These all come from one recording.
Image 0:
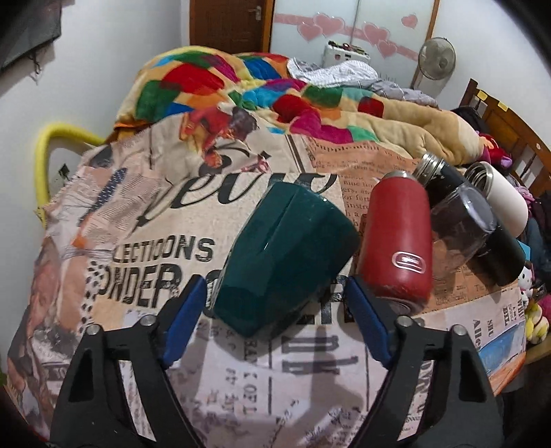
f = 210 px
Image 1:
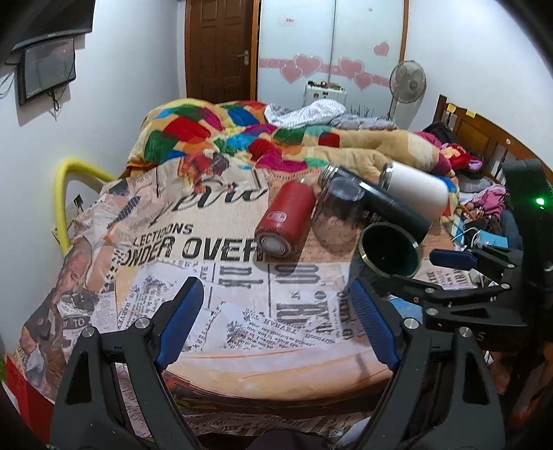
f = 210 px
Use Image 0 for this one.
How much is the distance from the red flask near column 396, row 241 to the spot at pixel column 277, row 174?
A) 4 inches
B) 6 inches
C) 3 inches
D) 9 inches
B)
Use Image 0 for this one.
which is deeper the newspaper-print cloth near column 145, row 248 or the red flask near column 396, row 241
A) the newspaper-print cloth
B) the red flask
A)
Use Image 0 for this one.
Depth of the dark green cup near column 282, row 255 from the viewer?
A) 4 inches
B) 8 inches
A)
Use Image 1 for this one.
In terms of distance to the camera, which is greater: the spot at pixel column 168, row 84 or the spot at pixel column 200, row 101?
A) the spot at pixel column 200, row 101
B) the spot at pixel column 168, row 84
B)
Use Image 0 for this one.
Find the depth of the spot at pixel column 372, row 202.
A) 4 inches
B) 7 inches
B)
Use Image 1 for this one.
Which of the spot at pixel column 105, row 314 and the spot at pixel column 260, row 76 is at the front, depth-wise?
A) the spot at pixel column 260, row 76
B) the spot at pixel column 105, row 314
B)
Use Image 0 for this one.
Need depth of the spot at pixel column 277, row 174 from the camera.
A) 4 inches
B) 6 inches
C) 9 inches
C)
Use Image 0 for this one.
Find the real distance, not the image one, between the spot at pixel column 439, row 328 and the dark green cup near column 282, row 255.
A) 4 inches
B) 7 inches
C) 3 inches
B)
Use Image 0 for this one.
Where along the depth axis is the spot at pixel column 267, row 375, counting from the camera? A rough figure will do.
5 inches
